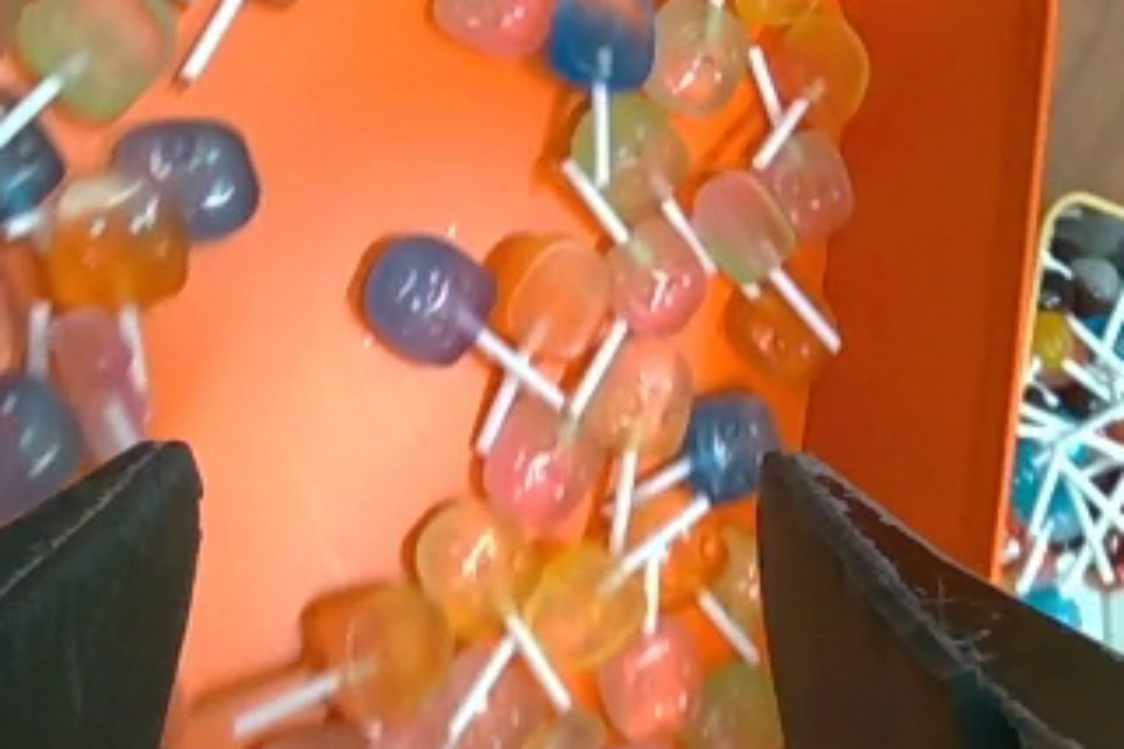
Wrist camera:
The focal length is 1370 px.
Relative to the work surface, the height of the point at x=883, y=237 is 2.1 cm.
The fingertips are 9.3 cm off the work surface.
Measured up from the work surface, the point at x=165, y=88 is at 0.0 cm.
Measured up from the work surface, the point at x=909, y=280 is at 3.0 cm.
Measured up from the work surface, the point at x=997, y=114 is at 4.9 cm.
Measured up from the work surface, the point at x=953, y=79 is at 3.7 cm.
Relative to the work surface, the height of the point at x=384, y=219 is 0.0 cm.
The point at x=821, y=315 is 1.6 cm above the work surface.
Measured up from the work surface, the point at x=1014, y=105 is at 5.3 cm.
